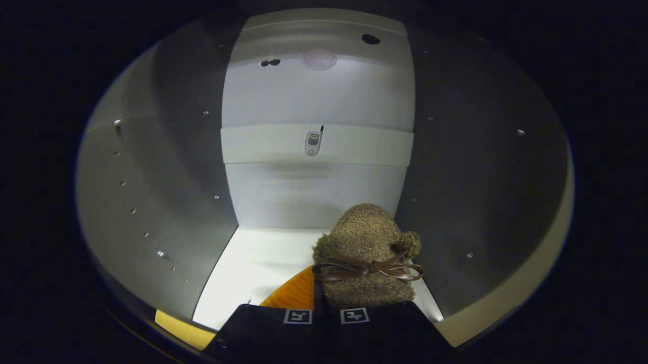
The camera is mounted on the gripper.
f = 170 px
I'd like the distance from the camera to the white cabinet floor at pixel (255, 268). roughly 22.4cm
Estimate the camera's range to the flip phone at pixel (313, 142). roughly 28.1cm
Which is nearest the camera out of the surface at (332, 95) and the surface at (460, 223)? the surface at (460, 223)
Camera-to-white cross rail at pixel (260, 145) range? roughly 27.8cm
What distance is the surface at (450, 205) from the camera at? roughly 18.1cm
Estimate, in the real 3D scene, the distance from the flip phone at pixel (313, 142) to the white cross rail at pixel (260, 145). roughly 9.1cm
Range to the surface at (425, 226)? roughly 23.5cm
